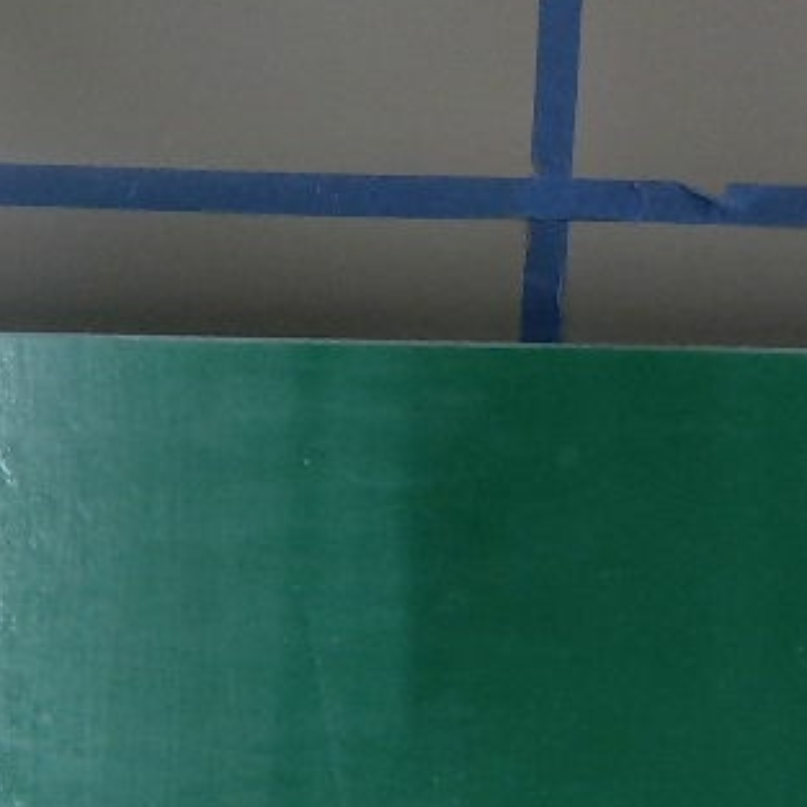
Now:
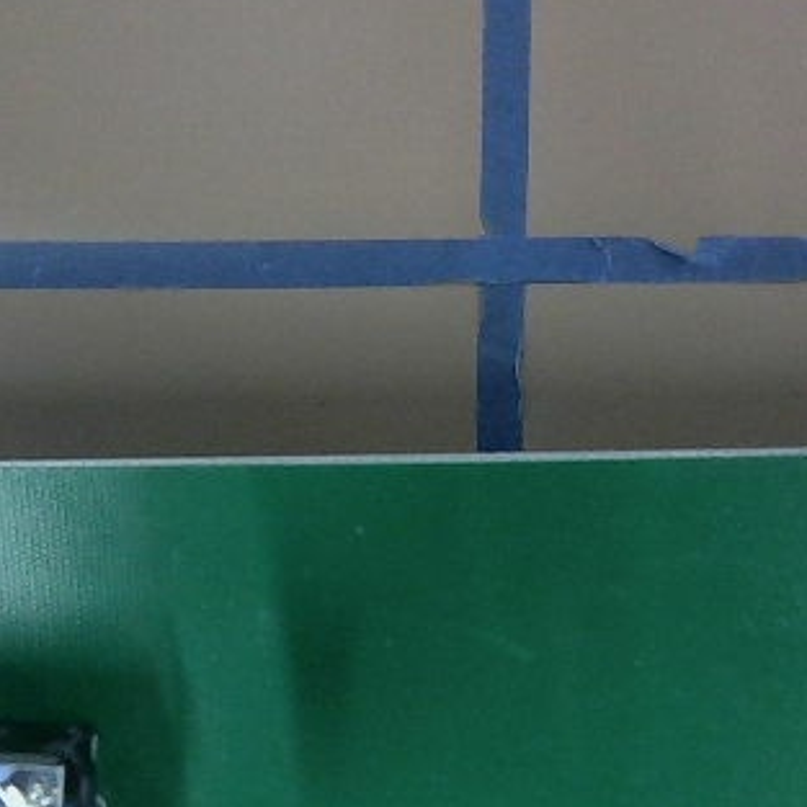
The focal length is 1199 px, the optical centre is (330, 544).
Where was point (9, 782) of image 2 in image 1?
moved
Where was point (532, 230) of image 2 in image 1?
[577, 171]
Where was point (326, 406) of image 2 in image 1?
[384, 324]
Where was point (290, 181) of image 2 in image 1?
[360, 121]
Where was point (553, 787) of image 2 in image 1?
[578, 642]
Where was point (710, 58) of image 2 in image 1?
[744, 22]
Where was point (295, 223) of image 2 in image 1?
[363, 158]
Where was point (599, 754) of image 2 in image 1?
[620, 614]
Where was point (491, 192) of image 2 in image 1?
[541, 136]
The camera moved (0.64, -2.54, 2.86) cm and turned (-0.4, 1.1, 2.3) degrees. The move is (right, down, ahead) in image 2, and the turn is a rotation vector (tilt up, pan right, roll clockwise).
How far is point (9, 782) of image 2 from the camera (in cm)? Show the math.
In image 1: it moved, so can't triangulate
Estimated depth: about 18.2 cm
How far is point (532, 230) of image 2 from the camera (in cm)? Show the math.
In image 1: (577, 171)
Lens distortion: small
Without the rotation = (577, 171) rotated by (0.4, -1.1, -2.3) degrees = (538, 154)
Disparity in y = 154 - 230 = -76 px
Pixels from centre = 154 - 544 = -390 px
Depth = (focal length * move down - pixels from centre * move ahead) / disparity = (1199 * (-2.54) - (-390) * 2.86) / (-76) = (-3045.46 - (-1115.4)) / (-76) = -1930.06 / (-76) = 25.4 cm
